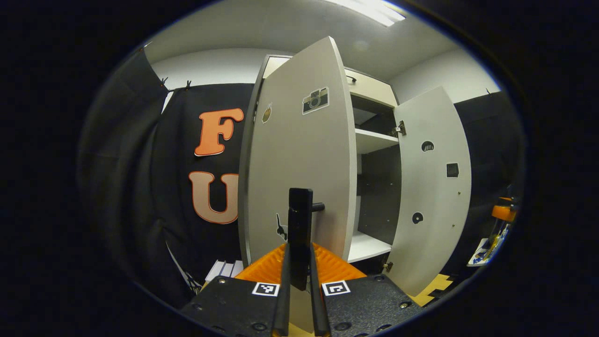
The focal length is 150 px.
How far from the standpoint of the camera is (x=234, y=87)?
0.53 m

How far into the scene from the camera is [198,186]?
0.49 meters

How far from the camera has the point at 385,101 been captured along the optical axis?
11.30 inches
